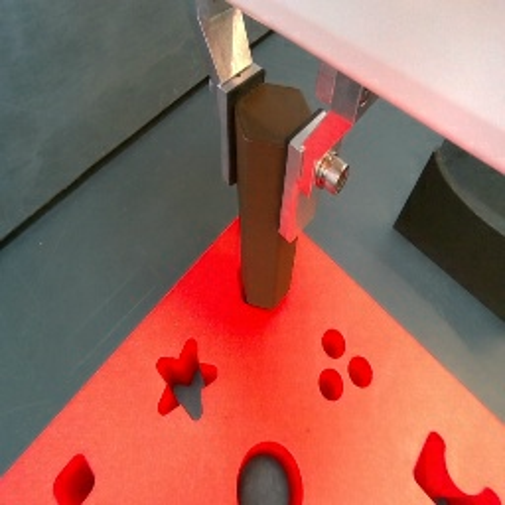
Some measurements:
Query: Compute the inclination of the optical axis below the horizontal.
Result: about 58 deg
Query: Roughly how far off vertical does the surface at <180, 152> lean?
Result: about 90 deg
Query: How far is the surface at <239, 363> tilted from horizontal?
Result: about 1 deg
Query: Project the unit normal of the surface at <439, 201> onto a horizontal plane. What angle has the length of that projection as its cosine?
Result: about 1 deg
